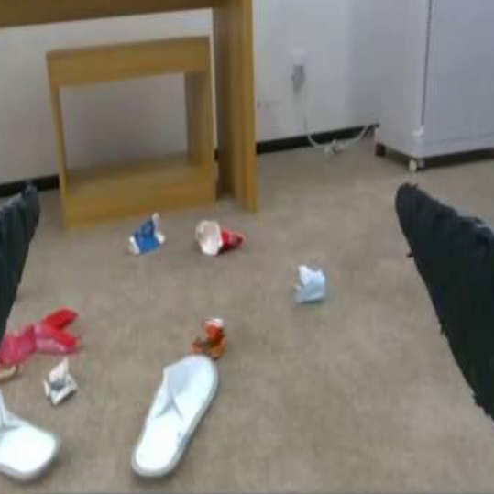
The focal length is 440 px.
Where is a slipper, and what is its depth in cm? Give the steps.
Pixel: (177, 415)
Edge pixels: (153, 477), (200, 354)
Apparent size = sqrt((200 - 153)**2 + (477 - 354)**2) = 132 px
Actual size ~ 23.4 cm
Depth = focal length * actual size / apparent size = 440 * 23.4 / 132 = 78.0 cm
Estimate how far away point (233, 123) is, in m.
1.665
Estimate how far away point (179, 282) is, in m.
1.230
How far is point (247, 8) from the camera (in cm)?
145.5
